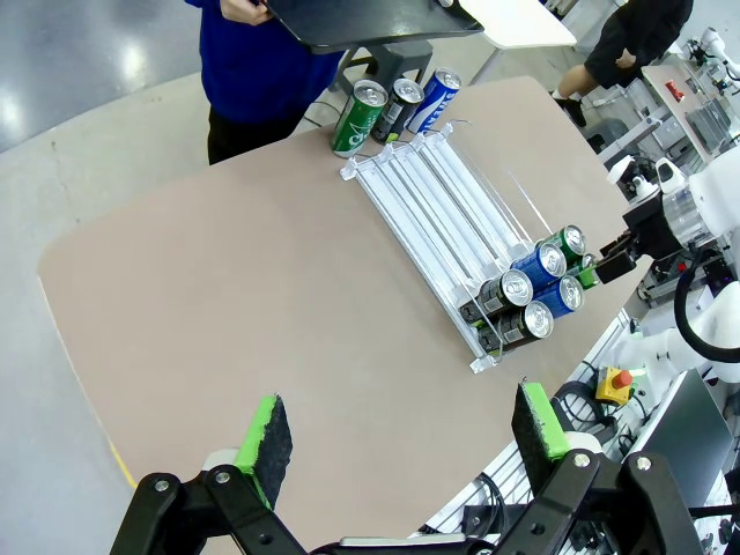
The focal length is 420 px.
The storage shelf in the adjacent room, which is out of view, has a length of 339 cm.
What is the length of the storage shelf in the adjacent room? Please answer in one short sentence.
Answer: The storage shelf is 339 cm long.
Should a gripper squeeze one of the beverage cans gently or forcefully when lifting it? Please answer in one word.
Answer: Gently
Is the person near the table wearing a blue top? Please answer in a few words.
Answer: Yes, it is blue.
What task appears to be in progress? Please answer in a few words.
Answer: Arranging cans in a rack
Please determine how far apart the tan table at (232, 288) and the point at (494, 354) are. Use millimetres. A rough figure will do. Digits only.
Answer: 387
